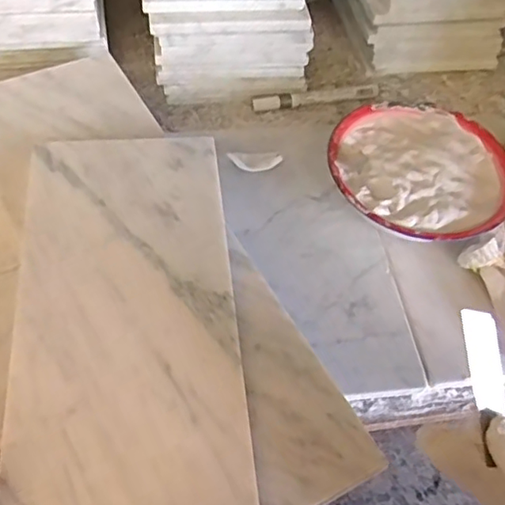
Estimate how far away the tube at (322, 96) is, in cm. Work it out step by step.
Edge pixels: (251, 105), (378, 90)
Actual span ≈ 14.3 cm
Span in pixels = √((378 − 251)² + (105 − 90)²) = 128 px
Focal length ≈ 570 px
Distance = focal length × actual span / span in pixels = 570 × 14.3 / 128 = 63.7 cm
